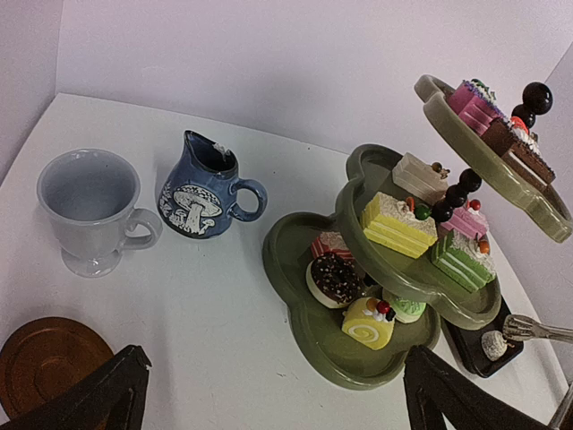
The fingertips would draw even with the brown coaster @ column 50, row 353 after a forward move of 5cm.
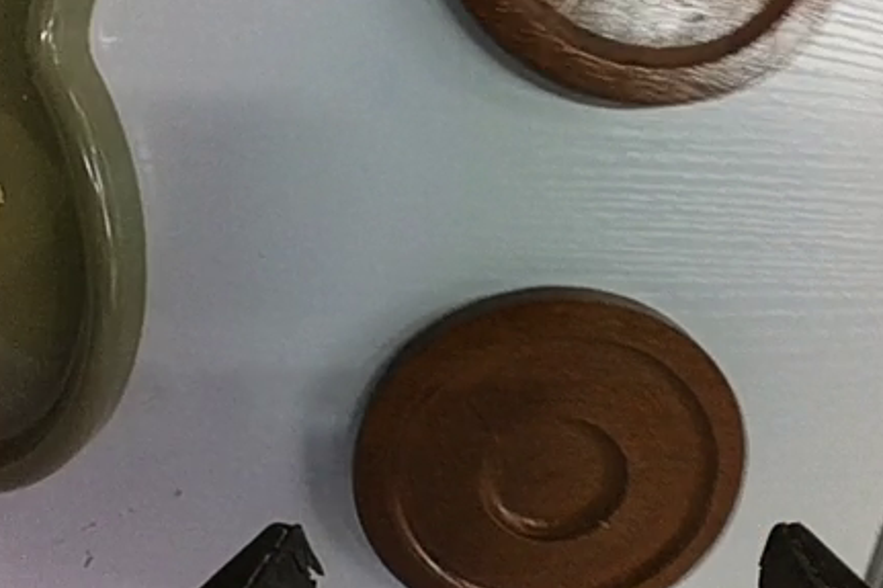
The fingertips would draw even with the brown round coaster @ column 550, row 462 after a forward move of 8cm.
